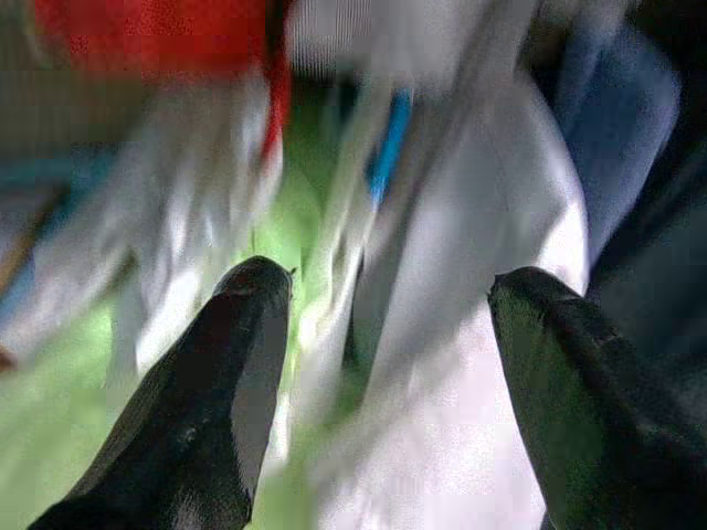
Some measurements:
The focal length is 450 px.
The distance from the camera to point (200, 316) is eight centimetres.
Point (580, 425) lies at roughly seven centimetres from the camera.
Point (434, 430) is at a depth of twenty centimetres.
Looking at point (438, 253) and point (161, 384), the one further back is point (438, 253).
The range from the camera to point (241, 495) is seven centimetres.
